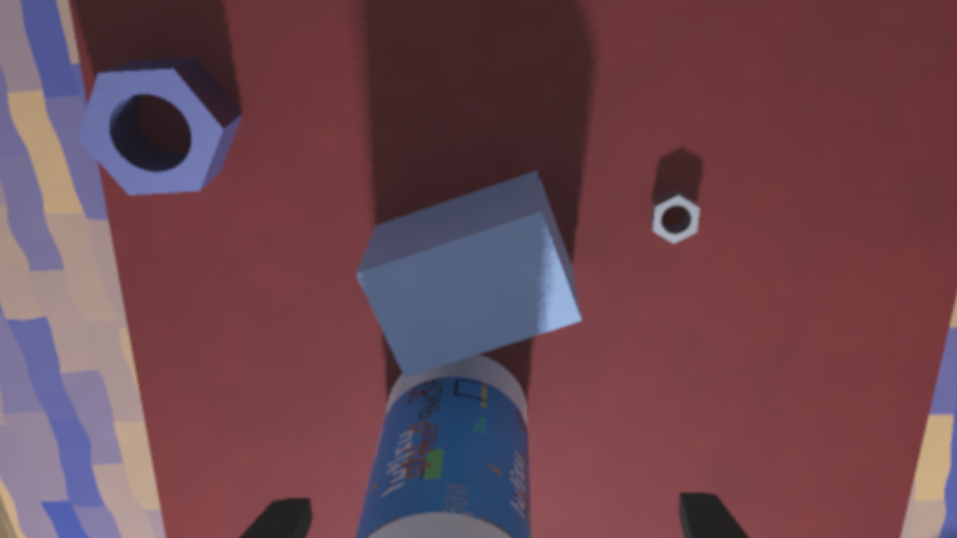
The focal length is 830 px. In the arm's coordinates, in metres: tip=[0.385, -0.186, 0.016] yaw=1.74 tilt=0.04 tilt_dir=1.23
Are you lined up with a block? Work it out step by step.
Block: pixel (469, 276)
Where the gripper would land: (499, 324)
Offset right in the image ≈ -0.007 m
Offset up in the image ≈ 0.014 m
Image right, in the arm's axes = (cos(yaw), sin(yaw)) = (cos(1.74), sin(1.74)) = (-0.168, 0.986)
Image up, in the arm's axes = (-sin(yaw), cos(yaw)) = (-0.986, -0.168)
Move = offset right × image right + offset up × image up = -0.007 × (-0.168, 0.986) + 0.014 × (-0.986, -0.168) = (-0.013, -0.009) m
Target = tip + move = (0.385, -0.186) + (-0.013, -0.009) = (0.372, -0.195) m
Length of the move = √((-0.013)² + (-0.009)²) = 0.016 m
Lined up (within 0.02 m)? 0.016 < 0.02, so yes
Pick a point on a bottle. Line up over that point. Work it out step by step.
Bottle: pixel (443, 533)
Where the gripper would land: (499, 324)
Offset right in the image ≈ -0.013 m
Offset up in the image ≈ -0.027 m
Image right, in the arm's axes = (cos(yaw), sin(yaw)) = (cos(1.74), sin(1.74)) = (-0.168, 0.986)
Image up, in the arm's axes = (-sin(yaw), cos(yaw)) = (-0.986, -0.168)
Move = offset right × image right + offset up × image up = -0.013 × (-0.168, 0.986) + (-0.027) × (-0.986, -0.168) = (0.029, -0.008) m
Target = tip + move = (0.385, -0.186) + (0.029, -0.008) = (0.414, -0.194) m
Length of the move = √(0.029² + (-0.008)²) = 0.030 m
Lined up to begin with (within 0.02 m)? 0.030 ≥ 0.02, so no
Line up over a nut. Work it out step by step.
Nut: pixel (680, 228)
Where the gripper would land: (499, 324)
Offset right in the image ≈ 0.053 m
Offset up in the image ≈ 0.014 m
Image right, in the arm's axes = (cos(yaw), sin(yaw)) = (cos(1.74), sin(1.74)) = (-0.168, 0.986)
Image up, in the arm's axes = (-sin(yaw), cos(yaw)) = (-0.986, -0.168)
Move = offset right × image right + offset up × image up = 0.053 × (-0.168, 0.986) + 0.014 × (-0.986, -0.168) = (-0.023, 0.050) m
Target = tip + move = (0.385, -0.186) + (-0.023, 0.050) = (0.362, -0.136) m
Length of the move = √((-0.023)² + 0.050²) = 0.055 m
Lined up to begin with (within 0.02 m)? 0.055 ≥ 0.02, so no
